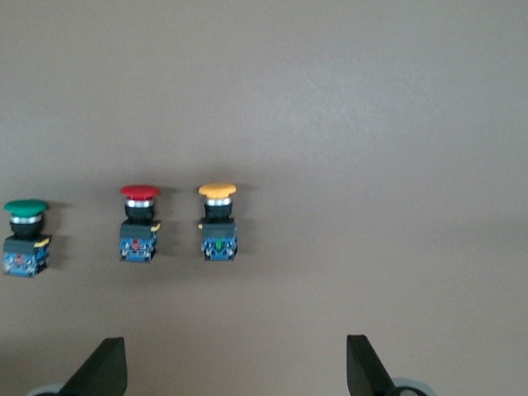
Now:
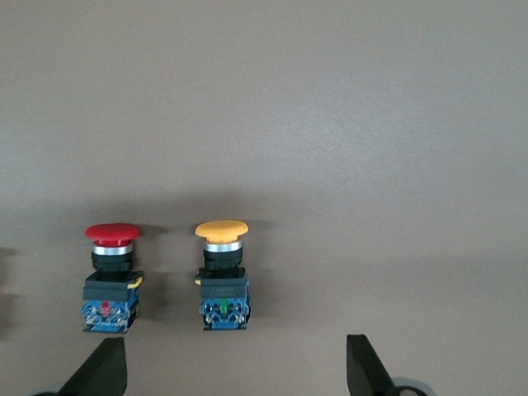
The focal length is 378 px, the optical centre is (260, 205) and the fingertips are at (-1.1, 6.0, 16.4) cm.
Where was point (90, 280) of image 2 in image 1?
[125, 224]
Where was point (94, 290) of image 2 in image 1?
[127, 231]
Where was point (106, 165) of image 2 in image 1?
[133, 143]
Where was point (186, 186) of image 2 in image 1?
[191, 158]
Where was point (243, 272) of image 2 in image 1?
[232, 220]
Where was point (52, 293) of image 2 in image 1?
[95, 235]
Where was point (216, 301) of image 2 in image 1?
[214, 240]
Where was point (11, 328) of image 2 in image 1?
[65, 259]
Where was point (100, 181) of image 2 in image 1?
[129, 154]
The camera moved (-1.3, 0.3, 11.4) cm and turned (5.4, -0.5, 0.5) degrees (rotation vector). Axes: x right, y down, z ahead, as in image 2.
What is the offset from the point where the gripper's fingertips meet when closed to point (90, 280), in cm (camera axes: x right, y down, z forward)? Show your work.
Same point in image 1: (125, 224)
Lens distortion: small
Corrected for the turn = (125, 224) rotated by (-5.4, 0.5, -0.5) degrees = (128, 261)
Shift in x = 128 - 90 = 38 px
Pixels from centre = 128 - 260 = -132 px
Depth = (focal length × move right - pixels from centre × move ahead) / shift = (378 × (-1.3) - (-132) × 11.4) / 38 = (-491.4 - (-1504.8)) / 38 = 1013.4 / 38 = 26.7 cm
Right of the camera = (x - centre x) × depth / focal length = (90 - 260) × 26.7 / 378 = -12.0 cm
Down from the camera = (y - centre y) × depth / focal length = (280 - 205) × 26.7 / 378 = 5.3 cm
Offset = (right, down, depth) - fingertips = (-12.0, 5.3, 26.7) - (-1.1, 6.0, 16.4) = (-10.9, -0.7, 10.3) cm
Is that point where the fingertips would close? no
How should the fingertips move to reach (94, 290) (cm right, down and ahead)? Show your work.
Same point in image 1: (127, 231)
Lens distortion: small
Corrected for the turn = (127, 231) rotated by (-5.4, 0.5, -0.5) degrees = (130, 268)
Shift in x = 130 - 94 = 36 px
Pixels from centre = 130 - 260 = -130 px
Depth = (focal length × move right - pixels from centre × move ahead) / shift = (378 × (-1.3) - (-130) × 11.4) / 36 = (-491.4 - (-1482)) / 36 = 990.6 / 36 = 27.5 cm
Right of the camera = (x - centre x) × depth / focal length = (94 - 260) × 27.5 / 378 = -12.1 cm
Down from the camera = (y - centre y) × depth / focal length = (290 - 205) × 27.5 / 378 = 6.2 cm
Offset = (right, down, depth) - fingertips = (-12.1, 6.2, 27.5) - (-1.1, 6.0, 16.4) = (-11.0, 0.2, 11.1) cm
Is that point where the fingertips would close? no
